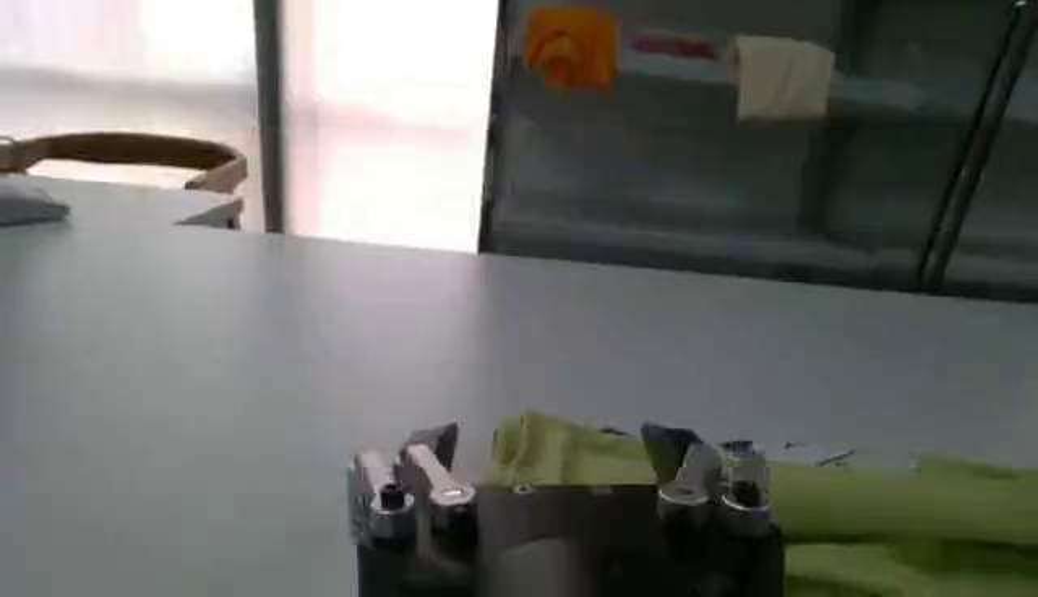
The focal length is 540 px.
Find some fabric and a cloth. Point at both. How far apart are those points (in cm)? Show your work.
Fabric: at (571, 31), depth ≈ 104.0 cm
Cloth: at (784, 67), depth ≈ 109.2 cm
Difference in the image plane ≈ 44.4 cm
Depth difference = 109.2 − 104.0 = 5.2 cm
Distance = √(difference in the image plane² + depth difference²) = √(44.4² + 5.2²) = 44.7 cm
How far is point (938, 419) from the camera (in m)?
0.369
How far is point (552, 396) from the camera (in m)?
0.344
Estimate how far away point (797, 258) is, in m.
1.218
